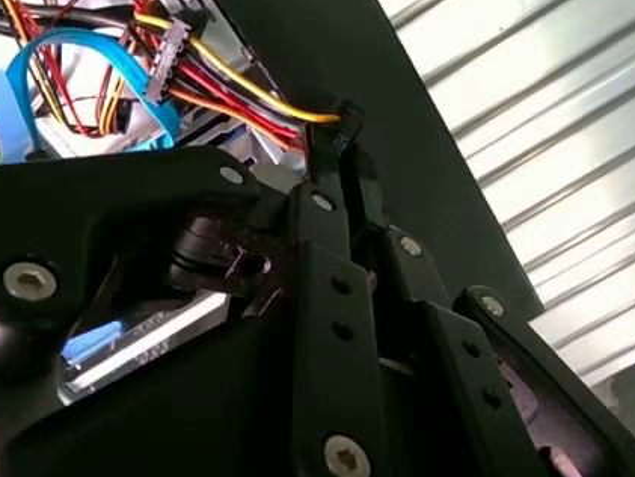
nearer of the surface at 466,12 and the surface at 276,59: The surface at 276,59.
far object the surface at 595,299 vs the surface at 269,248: The surface at 595,299.
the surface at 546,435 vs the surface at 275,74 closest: The surface at 546,435.
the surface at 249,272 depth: 11.3 cm.
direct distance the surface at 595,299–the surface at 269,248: 40.0 cm.
